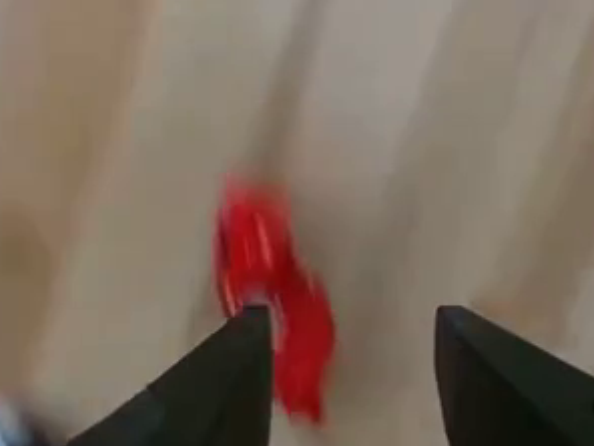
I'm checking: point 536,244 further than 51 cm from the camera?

No

